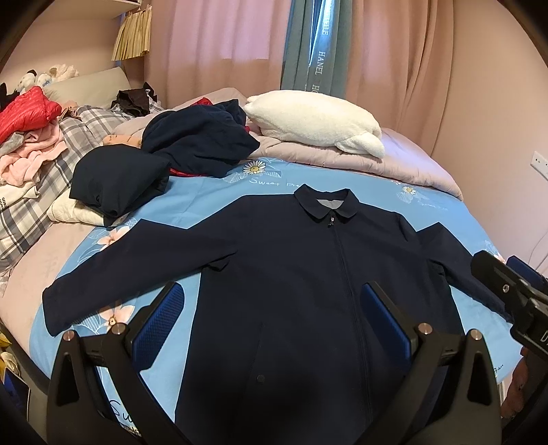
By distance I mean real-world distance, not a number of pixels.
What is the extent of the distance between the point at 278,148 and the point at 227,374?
685 millimetres

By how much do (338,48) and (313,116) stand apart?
0.822 metres

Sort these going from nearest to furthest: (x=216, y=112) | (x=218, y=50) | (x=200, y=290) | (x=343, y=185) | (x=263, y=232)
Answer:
(x=200, y=290), (x=263, y=232), (x=216, y=112), (x=343, y=185), (x=218, y=50)

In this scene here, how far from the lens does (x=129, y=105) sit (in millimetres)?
781

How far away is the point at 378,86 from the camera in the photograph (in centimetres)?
107.7

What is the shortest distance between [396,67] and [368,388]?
1.652 m

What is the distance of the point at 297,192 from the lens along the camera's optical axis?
550mm

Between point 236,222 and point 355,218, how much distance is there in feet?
0.950

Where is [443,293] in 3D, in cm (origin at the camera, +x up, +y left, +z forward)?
(-14.3, -35.0, 31.3)

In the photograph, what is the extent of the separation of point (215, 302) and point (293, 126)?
0.619 metres

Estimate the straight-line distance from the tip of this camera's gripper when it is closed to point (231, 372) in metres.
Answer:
0.190

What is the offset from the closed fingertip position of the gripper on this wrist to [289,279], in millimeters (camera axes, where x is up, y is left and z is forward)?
(-60, -26, 218)

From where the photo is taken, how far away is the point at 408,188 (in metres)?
0.704

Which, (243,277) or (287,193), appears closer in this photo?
(243,277)

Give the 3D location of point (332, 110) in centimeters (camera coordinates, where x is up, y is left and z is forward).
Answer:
(41.1, -20.8, 66.0)

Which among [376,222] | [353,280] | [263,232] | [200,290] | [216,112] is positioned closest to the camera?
[200,290]

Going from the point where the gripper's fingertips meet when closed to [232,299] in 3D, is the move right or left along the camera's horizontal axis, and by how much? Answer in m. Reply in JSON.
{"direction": "left", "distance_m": 0.066}

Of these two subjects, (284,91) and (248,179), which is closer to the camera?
(248,179)

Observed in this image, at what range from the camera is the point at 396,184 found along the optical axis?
71.6 cm

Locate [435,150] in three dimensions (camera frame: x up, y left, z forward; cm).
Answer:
(59.8, -130.3, 126.0)

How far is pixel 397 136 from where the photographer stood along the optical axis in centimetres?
103.9

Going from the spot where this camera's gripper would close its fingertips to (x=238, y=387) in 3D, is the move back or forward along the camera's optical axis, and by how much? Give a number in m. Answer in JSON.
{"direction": "forward", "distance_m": 0.074}

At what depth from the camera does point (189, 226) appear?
0.442 meters

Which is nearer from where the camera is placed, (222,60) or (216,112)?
(216,112)

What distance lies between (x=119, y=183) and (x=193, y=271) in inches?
11.22

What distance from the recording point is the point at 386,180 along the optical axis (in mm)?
723

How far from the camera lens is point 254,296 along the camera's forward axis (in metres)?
0.318
